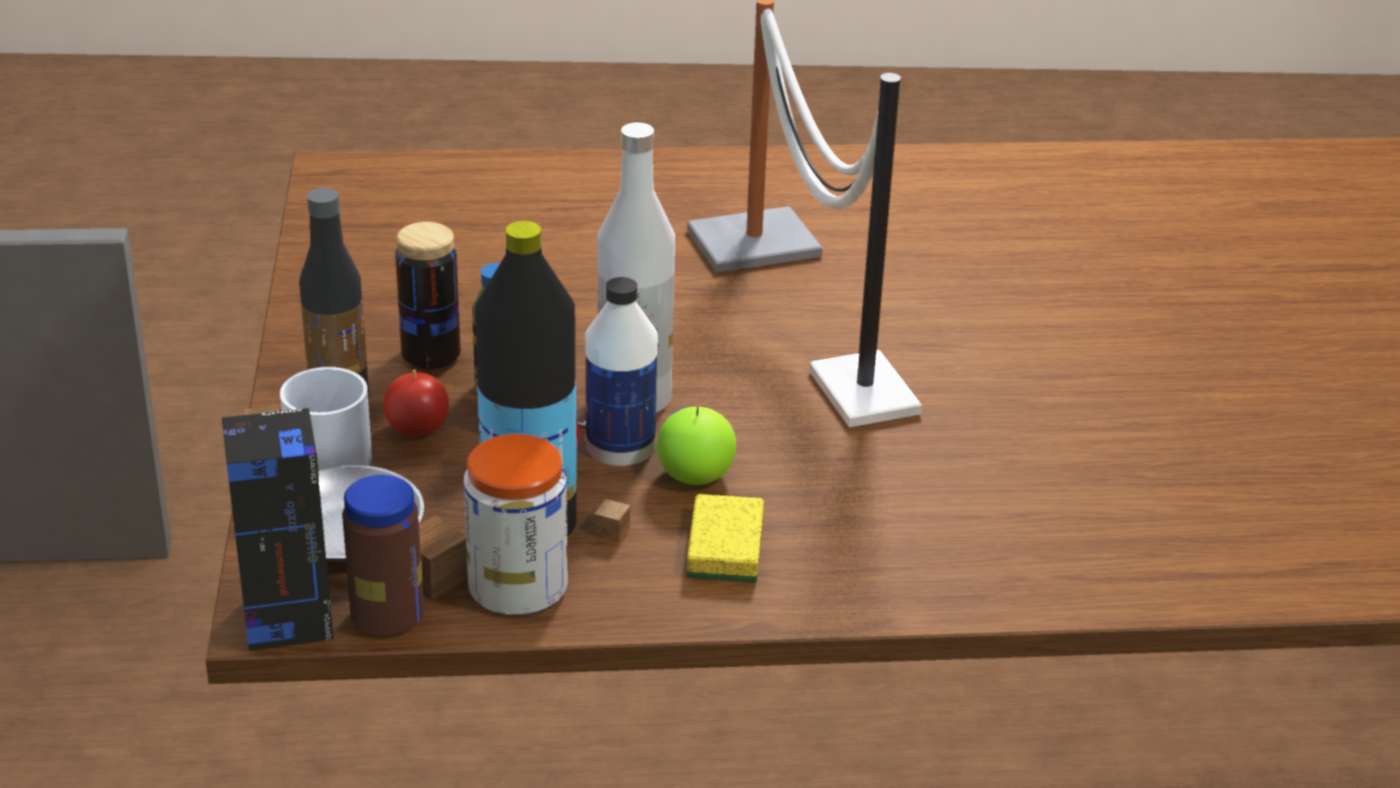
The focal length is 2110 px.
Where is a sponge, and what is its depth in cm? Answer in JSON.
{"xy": [725, 538], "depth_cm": 192.2}
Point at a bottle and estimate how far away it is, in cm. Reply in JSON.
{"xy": [528, 353], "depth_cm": 182.5}
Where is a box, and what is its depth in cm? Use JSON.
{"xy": [278, 527], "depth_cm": 174.9}
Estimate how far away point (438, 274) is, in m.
2.125
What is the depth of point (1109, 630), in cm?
186.8
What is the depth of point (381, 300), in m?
2.302
